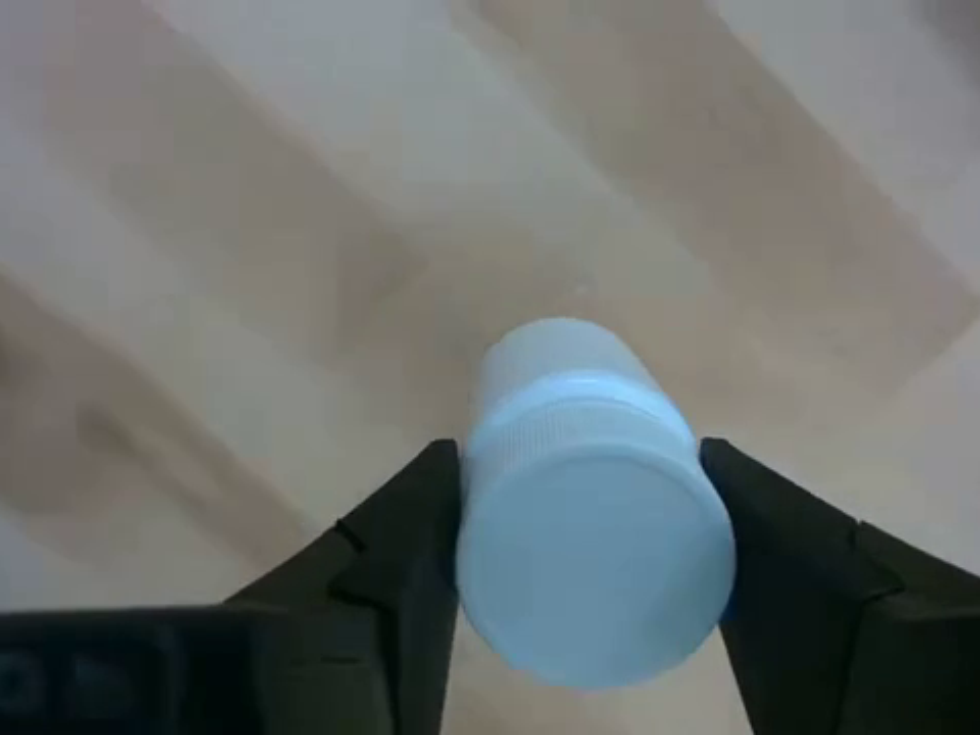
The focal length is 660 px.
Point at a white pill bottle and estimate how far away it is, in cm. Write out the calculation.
Pixel: (593, 542)
Opposite edges: (467, 495), (728, 516)
Size in the image = sqrt((728 - 467)^2 + (516 - 495)^2) = 262 px
Real size: about 3.3 cm
Distance from the camera = focal length * real size / size in the image = 660 * 3.3 / 262 = 8.3 cm
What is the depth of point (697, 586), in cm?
8.4
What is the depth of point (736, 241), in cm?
16.5
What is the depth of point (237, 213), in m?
0.163
